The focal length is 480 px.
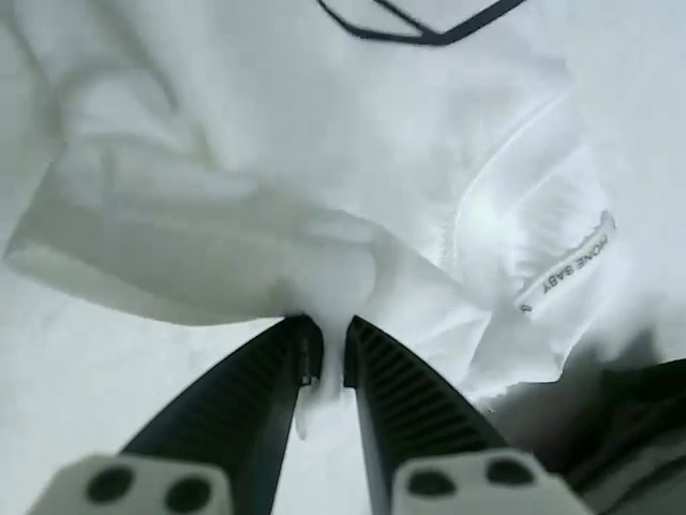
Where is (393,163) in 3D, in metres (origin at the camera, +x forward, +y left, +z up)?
(0.172, -0.014, 0.034)

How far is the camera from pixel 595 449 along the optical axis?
0.646 feet

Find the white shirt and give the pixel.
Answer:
(268, 141)

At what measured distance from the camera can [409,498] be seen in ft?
0.23

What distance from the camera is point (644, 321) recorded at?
0.23m

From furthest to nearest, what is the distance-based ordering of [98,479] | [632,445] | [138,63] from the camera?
[632,445]
[138,63]
[98,479]

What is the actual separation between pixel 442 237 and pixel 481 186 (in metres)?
0.03

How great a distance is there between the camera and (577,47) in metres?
0.18

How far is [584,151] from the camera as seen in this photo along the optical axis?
0.634 feet

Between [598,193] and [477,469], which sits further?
[598,193]

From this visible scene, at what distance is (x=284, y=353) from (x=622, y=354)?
0.601 feet

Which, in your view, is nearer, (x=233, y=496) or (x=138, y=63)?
(x=233, y=496)

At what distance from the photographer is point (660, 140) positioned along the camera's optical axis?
203 mm

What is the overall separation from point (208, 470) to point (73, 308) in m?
0.10

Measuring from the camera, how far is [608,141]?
7.73 inches

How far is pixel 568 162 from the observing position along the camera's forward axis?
0.19 metres

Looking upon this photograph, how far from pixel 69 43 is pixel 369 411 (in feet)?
0.42

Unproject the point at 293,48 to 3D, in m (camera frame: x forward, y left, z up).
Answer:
(0.153, 0.019, 0.066)
